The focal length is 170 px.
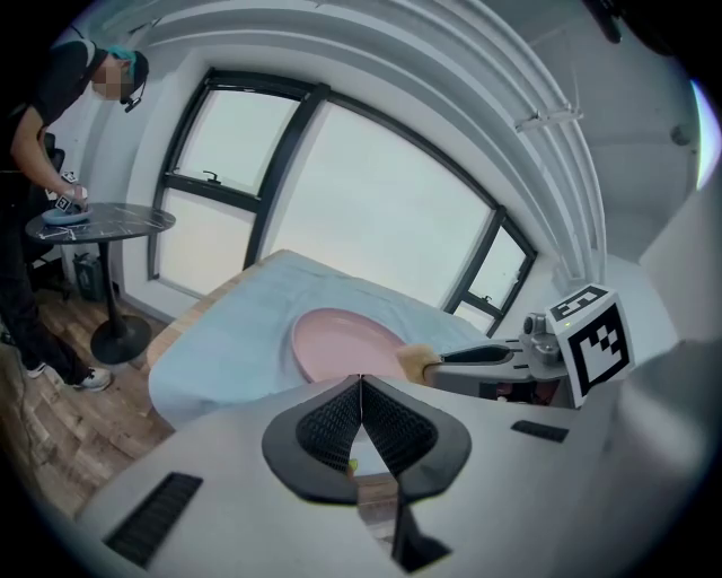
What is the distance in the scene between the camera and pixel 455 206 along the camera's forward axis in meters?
1.144

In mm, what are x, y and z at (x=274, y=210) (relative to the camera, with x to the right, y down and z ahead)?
(-562, -515, 991)

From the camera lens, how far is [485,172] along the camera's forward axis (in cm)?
89.4

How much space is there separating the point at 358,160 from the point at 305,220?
533mm

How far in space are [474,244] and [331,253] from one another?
1.196 meters

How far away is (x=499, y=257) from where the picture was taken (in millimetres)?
1343

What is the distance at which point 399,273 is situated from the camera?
1286 mm

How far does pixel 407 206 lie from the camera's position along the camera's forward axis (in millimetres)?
1108

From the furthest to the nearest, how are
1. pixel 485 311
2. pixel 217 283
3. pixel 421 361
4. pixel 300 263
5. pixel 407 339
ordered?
pixel 485 311
pixel 217 283
pixel 300 263
pixel 407 339
pixel 421 361

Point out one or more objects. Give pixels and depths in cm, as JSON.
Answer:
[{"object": "plate", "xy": [336, 342], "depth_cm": 32.3}, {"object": "sponge", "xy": [414, 362], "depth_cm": 16.7}]

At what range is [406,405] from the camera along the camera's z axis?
66mm

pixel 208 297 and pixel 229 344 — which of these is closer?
pixel 229 344

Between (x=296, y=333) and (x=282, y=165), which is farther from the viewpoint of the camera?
(x=282, y=165)

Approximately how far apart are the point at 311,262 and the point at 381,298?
1.212 ft

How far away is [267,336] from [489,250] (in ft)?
5.424

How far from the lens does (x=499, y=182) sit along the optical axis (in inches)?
35.42

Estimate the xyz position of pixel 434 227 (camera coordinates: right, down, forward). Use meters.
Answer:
(0.563, -0.466, 1.188)

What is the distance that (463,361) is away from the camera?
17.2cm
